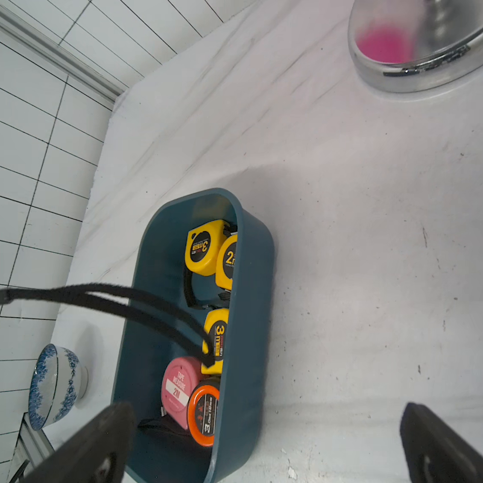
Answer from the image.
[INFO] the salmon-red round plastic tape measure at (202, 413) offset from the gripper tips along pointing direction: 10.5 cm
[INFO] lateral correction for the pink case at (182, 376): left
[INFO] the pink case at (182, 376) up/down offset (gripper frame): down by 15.1 cm
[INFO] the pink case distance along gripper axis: 15.4 cm
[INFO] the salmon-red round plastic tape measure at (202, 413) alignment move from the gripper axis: left by 5.8 cm / down by 14.0 cm
